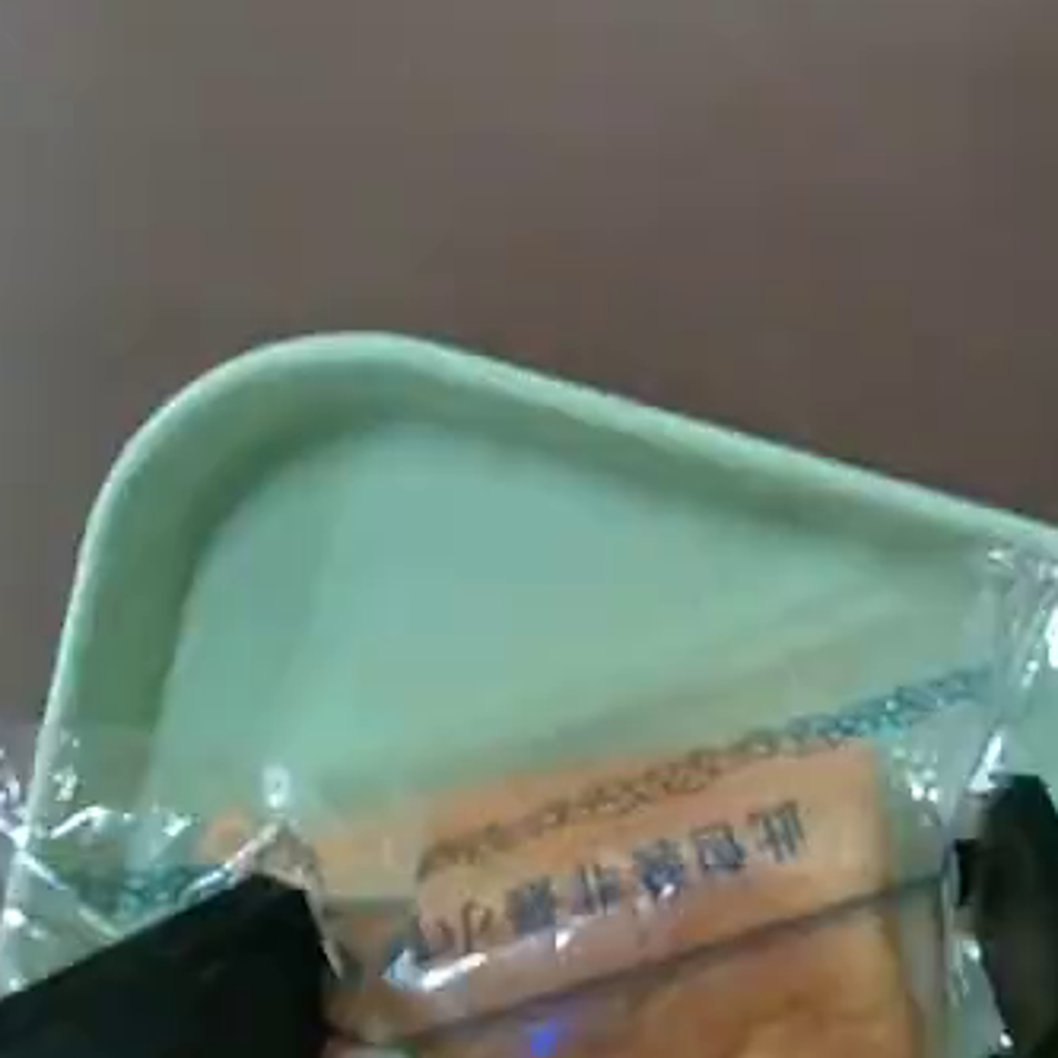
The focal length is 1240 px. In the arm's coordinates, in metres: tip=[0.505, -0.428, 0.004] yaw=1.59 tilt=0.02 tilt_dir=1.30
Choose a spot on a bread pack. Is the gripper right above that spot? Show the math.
Bread pack: at (646, 891)
Spot straight below the gripper: (648, 798)
Error right in the image ≈ 0.001 m
Error up in the image ≈ 0.000 m
Image right, in the arm's axes = (cos(yaw), sin(yaw)) = (cos(1.59), sin(1.59)) = (-0.019, 1.000)
Image up, in the arm's axes = (-sin(yaw), cos(yaw)) = (-1.000, -0.019)
Move = error right * image right + error up * image up = 0.001 * (-0.019, 1.000) + 0.000 * (-1.000, -0.019) = (0.000, 0.001) m
New position = tip + move = (0.505, -0.428) + (0.000, 0.001) = (0.505, -0.427) m
Distance to move = sqrt(0.000^2 + 0.001^2) = 0.001 m
Lined up (within 0.02 m)? 0.001 < 0.02, so yes
